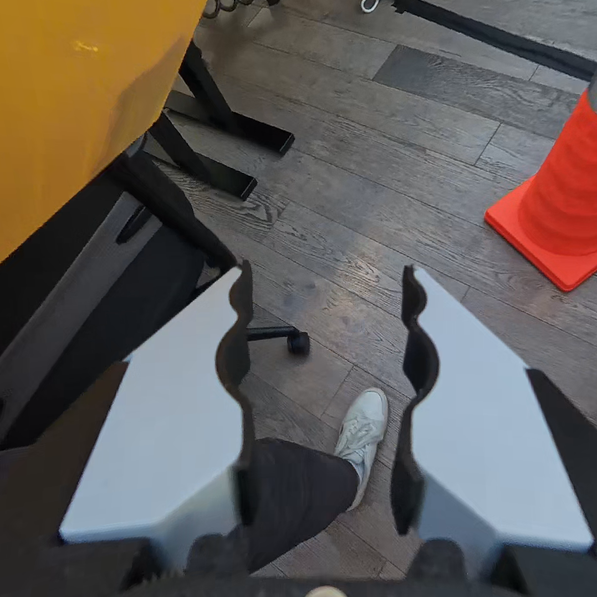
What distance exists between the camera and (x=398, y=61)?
58.32 inches

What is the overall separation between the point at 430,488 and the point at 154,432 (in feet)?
0.154

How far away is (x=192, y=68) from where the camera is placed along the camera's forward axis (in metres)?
1.346

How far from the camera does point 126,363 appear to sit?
94 mm

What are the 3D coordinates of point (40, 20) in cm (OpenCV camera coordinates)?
(-7.0, -7.6, 13.0)

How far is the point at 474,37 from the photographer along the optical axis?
1.426m

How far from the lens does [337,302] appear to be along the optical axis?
123.4 cm

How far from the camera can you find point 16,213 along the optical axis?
0.660 feet

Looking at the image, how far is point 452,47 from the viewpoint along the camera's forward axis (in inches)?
56.54

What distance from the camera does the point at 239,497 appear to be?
2.85 inches

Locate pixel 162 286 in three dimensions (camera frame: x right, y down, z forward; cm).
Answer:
(-23.0, -2.0, 78.9)

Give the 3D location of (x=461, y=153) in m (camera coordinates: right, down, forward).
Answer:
(0.485, -0.425, 1.286)

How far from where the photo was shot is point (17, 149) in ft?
0.550

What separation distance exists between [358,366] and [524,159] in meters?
0.747
